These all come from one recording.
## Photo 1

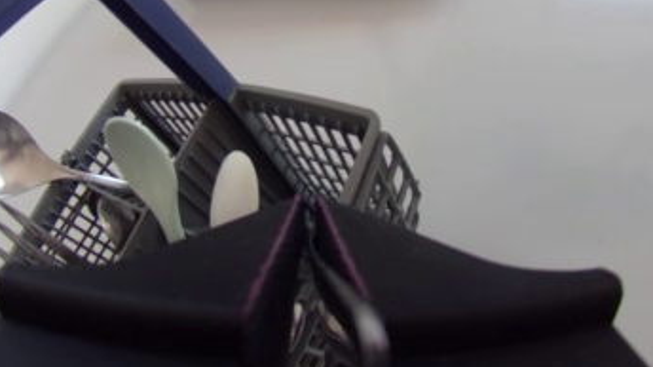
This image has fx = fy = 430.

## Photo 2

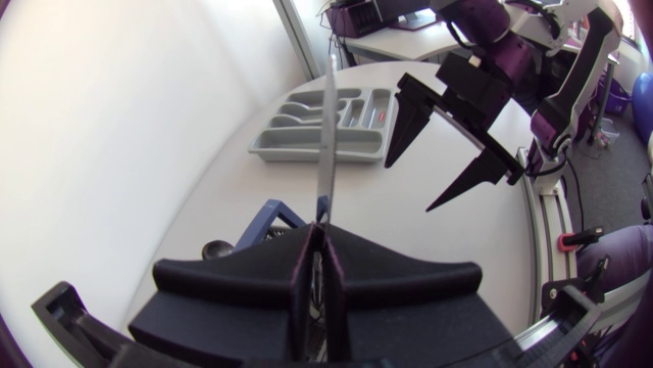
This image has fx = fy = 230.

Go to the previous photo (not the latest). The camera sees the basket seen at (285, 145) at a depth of 18.9 centimeters.
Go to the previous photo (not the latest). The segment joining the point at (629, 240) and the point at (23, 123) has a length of 63.5 centimeters.
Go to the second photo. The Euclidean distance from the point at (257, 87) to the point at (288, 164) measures 54.8 centimeters.
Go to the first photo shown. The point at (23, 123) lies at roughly 46.5 centimeters from the camera.
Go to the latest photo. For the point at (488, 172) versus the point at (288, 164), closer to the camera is the point at (488, 172).
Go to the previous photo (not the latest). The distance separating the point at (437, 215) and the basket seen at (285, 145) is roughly 10.5 centimeters.
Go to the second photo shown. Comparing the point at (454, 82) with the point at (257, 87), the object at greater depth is the point at (257, 87).
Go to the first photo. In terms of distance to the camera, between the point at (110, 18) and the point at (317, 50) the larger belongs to the point at (110, 18).
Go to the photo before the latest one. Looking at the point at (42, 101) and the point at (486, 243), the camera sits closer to the point at (486, 243).
